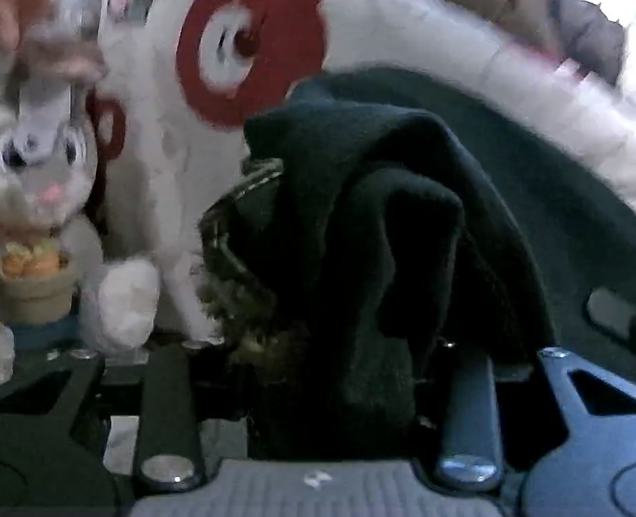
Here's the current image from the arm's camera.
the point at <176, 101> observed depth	24.1 inches.
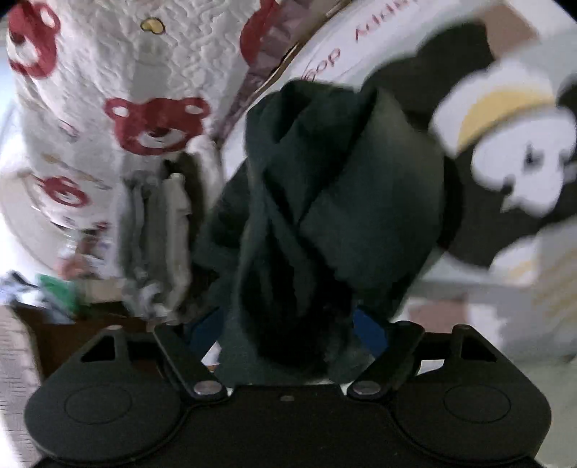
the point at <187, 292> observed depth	19.0 inches.
